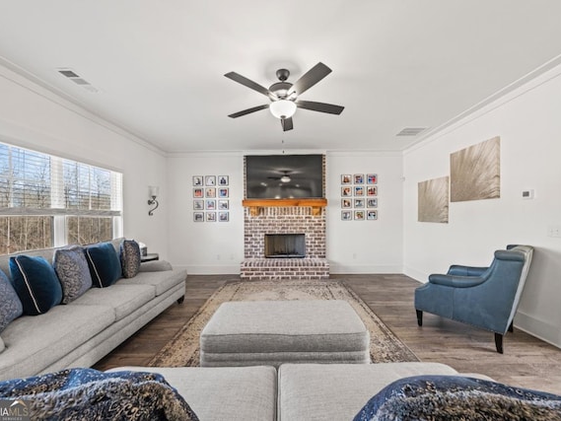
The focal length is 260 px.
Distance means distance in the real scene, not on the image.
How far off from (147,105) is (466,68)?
3.45 meters

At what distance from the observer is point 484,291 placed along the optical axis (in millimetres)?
2447

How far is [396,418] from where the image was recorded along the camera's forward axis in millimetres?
489

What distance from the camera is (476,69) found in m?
2.43

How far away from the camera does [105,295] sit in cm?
251

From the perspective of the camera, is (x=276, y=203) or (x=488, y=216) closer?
(x=488, y=216)

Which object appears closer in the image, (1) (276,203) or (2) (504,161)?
(2) (504,161)

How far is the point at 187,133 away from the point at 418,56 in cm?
343

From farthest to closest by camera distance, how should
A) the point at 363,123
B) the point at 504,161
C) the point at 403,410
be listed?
the point at 363,123, the point at 504,161, the point at 403,410

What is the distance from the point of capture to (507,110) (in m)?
2.97

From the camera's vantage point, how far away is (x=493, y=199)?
3.15 metres

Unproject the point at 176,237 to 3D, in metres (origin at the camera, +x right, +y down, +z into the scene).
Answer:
(-2.22, 0.58, 5.61)

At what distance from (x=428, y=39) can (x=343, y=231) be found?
3.96 m

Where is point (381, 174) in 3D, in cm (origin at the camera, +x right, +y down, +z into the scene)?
(215, -77, 554)

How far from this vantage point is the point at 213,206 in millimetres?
5602

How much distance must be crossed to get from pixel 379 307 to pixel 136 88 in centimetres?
392

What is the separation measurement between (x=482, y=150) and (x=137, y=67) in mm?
4020

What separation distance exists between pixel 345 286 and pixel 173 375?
3731 mm

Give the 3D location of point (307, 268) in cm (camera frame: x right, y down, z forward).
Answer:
(51, 113, 502)

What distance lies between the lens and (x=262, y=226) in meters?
5.51

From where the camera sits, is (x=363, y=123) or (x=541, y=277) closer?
(x=541, y=277)

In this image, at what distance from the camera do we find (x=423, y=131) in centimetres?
429

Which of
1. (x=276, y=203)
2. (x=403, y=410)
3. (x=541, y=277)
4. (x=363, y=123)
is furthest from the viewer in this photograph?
(x=276, y=203)
